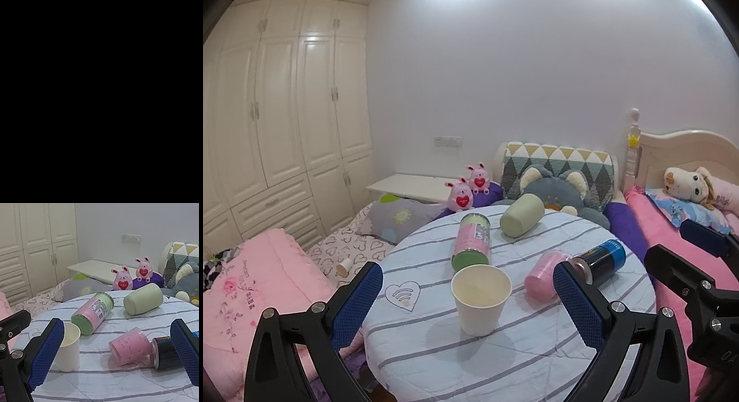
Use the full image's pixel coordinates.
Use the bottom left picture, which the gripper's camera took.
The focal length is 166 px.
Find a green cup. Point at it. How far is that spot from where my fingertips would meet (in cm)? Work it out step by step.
Where the fingertips would meet: at (117, 323), depth: about 12.9 cm
Green cup: at (143, 299), depth: about 47.0 cm
Forward = object depth - fingertip depth = 47.0 - 12.9 = 34.1 cm
Right of the fingertips: about 7.8 cm
Down from the fingertips: about 2.6 cm
Straight-line distance = sqrt(forward^2 + right^2 + down^2) = sqrt(34.1^2 + 7.8^2 + 2.6^2) = 35.1 cm
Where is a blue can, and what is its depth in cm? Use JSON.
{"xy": [166, 353], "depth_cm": 26.7}
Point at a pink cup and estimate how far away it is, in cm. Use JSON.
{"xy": [130, 348], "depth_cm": 29.3}
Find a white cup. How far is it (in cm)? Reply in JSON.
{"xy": [68, 348], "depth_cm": 25.6}
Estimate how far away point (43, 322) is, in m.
0.447
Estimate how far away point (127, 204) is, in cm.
152.8
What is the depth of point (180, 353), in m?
0.094
